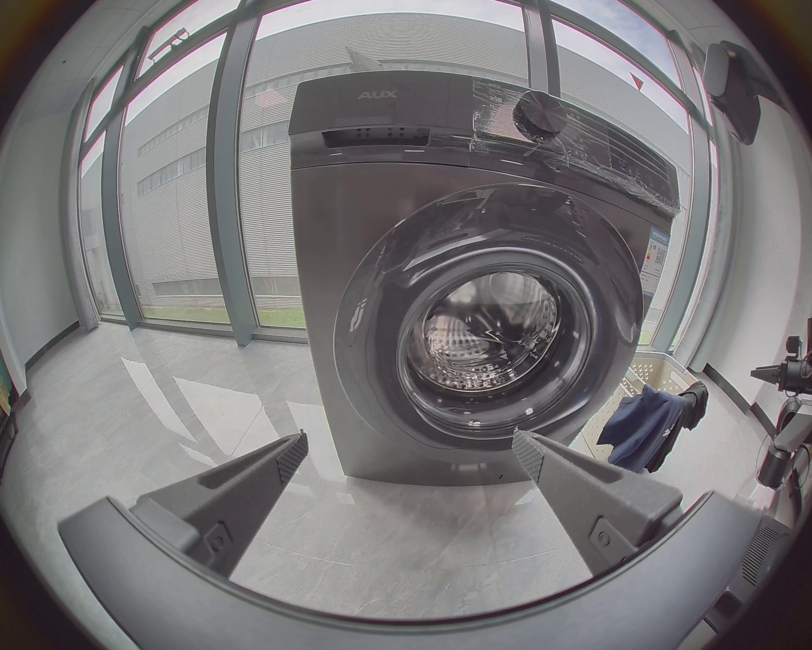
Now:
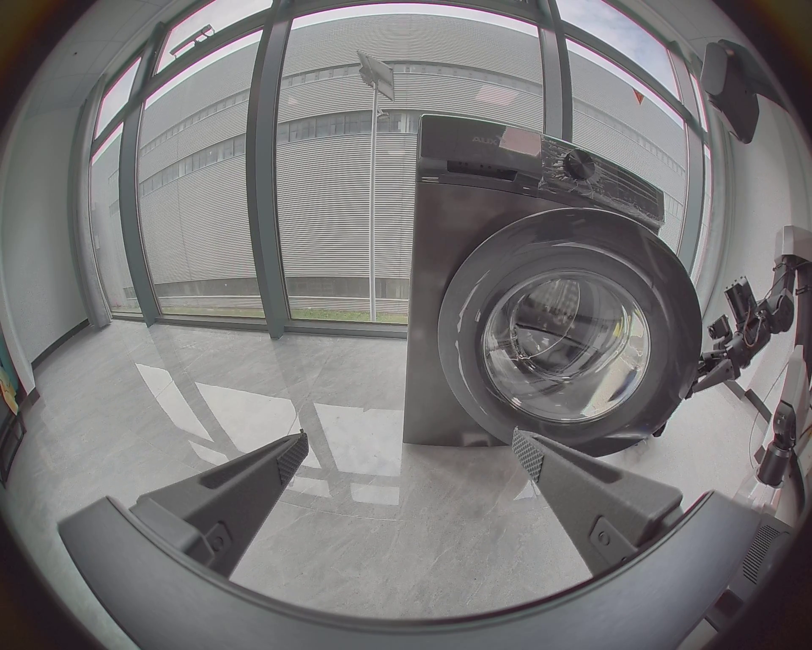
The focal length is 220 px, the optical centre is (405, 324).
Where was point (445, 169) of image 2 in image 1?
[325, 144]
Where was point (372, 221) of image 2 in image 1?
hidden
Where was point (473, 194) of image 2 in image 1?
[364, 173]
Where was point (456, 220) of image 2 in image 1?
[345, 215]
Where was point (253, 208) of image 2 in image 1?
[214, 212]
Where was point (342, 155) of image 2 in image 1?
hidden
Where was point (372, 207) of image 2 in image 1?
hidden
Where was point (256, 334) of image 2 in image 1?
[224, 341]
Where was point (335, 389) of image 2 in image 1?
[287, 406]
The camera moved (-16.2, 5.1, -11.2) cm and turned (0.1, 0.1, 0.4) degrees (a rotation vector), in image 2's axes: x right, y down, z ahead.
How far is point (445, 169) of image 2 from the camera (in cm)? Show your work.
In image 1: (325, 144)
Lens distortion: too large to triangulate
Estimated depth ≈ 31.6 cm
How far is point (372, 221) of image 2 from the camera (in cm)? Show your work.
In image 1: hidden, so can't triangulate
Estimated depth ≈ 104.5 cm
